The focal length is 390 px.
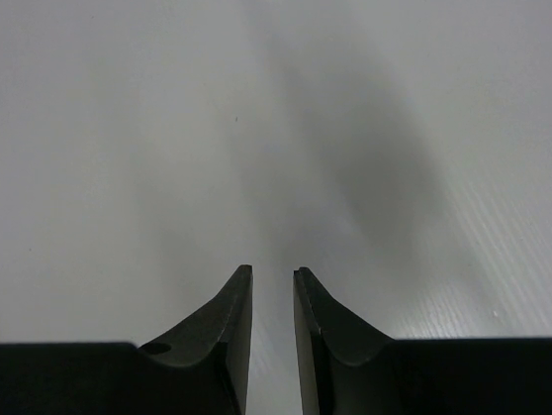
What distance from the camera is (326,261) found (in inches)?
9.04

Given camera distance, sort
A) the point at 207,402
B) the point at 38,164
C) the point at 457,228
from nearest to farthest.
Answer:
the point at 207,402
the point at 457,228
the point at 38,164

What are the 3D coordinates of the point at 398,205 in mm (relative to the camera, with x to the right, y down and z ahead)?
(69, -1, 220)

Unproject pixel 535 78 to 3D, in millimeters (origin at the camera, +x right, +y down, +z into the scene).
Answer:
(137, -68, 204)

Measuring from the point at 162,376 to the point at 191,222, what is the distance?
21.4 cm

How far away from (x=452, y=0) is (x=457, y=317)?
0.175m

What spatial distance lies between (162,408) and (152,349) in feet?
0.088

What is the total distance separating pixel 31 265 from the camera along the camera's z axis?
285mm

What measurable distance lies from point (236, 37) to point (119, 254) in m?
0.163

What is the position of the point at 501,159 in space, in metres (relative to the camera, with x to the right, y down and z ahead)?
(0.121, -0.025, 0.207)

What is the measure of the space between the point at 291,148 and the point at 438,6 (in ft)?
0.371

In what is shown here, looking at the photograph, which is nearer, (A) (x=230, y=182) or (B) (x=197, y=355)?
(B) (x=197, y=355)

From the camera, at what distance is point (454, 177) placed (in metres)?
0.213

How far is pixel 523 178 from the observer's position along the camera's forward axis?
0.670ft

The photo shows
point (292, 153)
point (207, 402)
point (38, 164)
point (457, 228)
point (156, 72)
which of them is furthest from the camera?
point (38, 164)

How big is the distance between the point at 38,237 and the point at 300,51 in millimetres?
226

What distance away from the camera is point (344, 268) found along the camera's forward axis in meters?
0.227

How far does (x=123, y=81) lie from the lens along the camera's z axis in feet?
0.881

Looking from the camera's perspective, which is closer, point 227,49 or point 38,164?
point 227,49

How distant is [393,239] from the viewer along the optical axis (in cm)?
22.0

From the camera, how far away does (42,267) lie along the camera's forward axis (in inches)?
11.10

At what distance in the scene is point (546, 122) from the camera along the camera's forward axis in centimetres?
20.2
